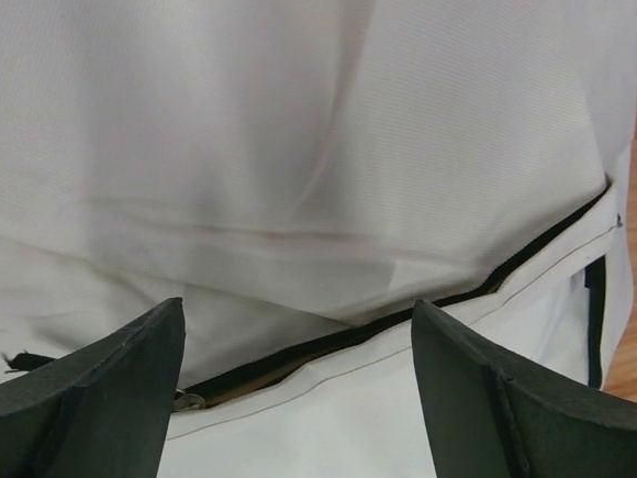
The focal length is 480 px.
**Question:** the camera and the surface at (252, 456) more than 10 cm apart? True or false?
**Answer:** true

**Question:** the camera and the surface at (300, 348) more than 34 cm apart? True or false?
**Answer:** false

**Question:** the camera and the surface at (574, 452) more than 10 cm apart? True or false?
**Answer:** false

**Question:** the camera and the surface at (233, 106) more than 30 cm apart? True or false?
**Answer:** false

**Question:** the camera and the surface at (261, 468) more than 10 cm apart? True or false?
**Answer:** true

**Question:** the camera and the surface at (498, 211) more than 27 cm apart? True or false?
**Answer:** false

